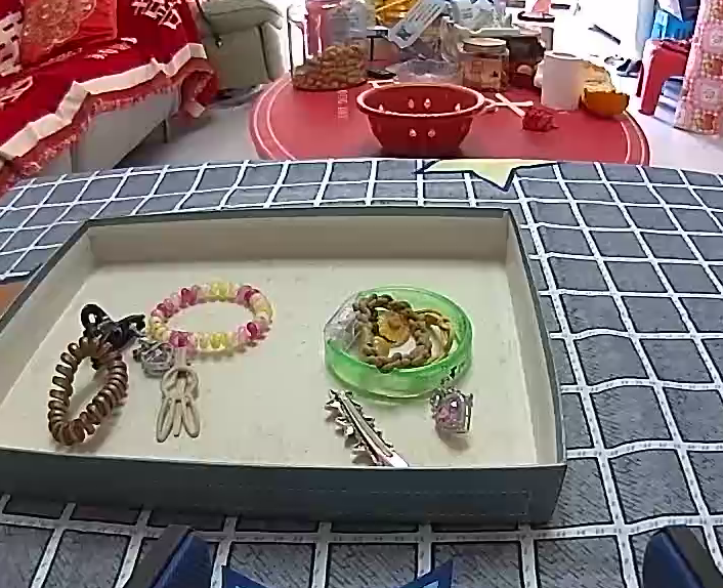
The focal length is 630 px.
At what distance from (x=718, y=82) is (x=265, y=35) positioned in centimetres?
184.9

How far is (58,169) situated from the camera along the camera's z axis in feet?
4.596

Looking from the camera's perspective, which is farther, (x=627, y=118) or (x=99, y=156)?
(x=99, y=156)

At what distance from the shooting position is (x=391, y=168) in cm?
53.7

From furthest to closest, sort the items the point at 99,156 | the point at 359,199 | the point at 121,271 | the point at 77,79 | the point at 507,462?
the point at 99,156 > the point at 77,79 > the point at 359,199 > the point at 121,271 > the point at 507,462

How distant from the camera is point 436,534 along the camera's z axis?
22.8cm

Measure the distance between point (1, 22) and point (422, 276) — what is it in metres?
2.229

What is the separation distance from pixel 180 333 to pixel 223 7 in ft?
7.758

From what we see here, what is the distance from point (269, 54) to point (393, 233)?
7.747 ft

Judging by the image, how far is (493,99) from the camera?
1.120 meters

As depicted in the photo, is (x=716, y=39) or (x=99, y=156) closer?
(x=99, y=156)

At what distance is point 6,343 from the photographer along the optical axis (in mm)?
318

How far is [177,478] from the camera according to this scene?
228mm

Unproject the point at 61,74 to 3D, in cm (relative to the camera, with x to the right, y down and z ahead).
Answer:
(-84.5, -63.1, 155.7)

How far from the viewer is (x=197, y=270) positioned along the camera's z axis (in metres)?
0.404

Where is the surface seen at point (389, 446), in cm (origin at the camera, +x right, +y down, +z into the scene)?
(1.2, 6.5, 26.4)

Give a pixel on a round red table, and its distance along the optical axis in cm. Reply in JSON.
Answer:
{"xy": [304, 126], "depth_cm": 102.4}

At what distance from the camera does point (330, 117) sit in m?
1.063
